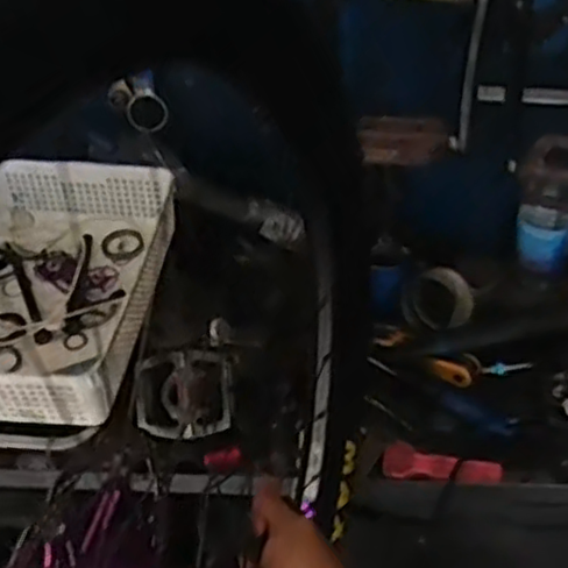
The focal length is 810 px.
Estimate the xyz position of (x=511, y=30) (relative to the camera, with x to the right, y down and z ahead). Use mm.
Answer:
(224, -249, 769)

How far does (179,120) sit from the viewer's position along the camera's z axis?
1044mm

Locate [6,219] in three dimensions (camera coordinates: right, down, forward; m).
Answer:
(-0.348, -0.082, 1.026)

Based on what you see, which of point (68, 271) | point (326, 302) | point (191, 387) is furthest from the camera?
point (68, 271)

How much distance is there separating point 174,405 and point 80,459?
11.2 centimetres

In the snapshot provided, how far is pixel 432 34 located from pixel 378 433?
46.8 cm

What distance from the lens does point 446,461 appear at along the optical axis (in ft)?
2.75

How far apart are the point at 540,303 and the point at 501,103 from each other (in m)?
0.30

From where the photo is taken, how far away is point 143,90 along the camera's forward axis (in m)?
1.04

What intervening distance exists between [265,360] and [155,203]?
0.25 metres

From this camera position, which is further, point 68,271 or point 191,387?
point 68,271

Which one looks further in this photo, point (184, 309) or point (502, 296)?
point (502, 296)

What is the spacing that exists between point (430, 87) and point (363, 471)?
46.6 centimetres

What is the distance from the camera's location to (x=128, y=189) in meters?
1.01

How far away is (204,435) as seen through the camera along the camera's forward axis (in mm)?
859

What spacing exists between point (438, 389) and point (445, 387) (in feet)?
0.03

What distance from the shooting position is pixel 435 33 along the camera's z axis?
3.056ft

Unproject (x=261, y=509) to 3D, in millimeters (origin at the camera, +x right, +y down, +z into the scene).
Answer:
(-14, 146, 535)

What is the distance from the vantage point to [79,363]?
0.88 metres

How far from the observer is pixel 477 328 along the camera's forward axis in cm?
100.1

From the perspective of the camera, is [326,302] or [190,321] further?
[190,321]

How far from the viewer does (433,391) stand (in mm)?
925

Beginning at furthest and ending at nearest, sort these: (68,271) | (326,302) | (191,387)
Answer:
1. (68,271)
2. (191,387)
3. (326,302)
